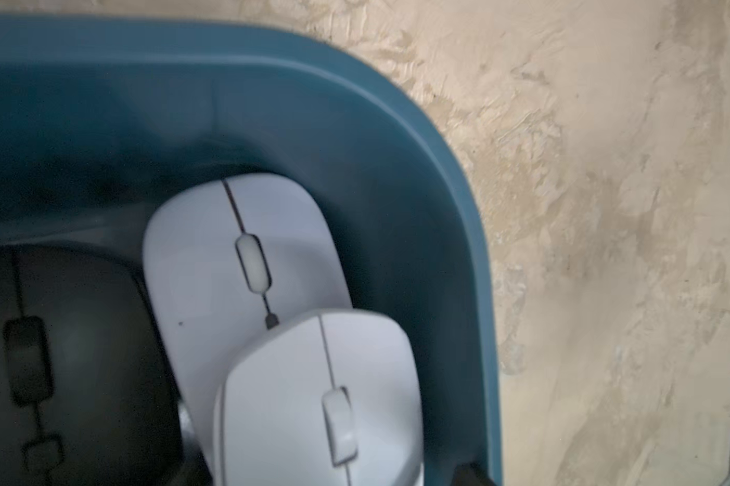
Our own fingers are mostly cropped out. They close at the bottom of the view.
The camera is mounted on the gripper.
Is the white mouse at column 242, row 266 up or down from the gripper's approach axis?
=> up
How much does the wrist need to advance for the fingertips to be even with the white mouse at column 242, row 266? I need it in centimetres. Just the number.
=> 2.0
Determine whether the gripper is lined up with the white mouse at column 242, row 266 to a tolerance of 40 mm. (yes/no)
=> No.
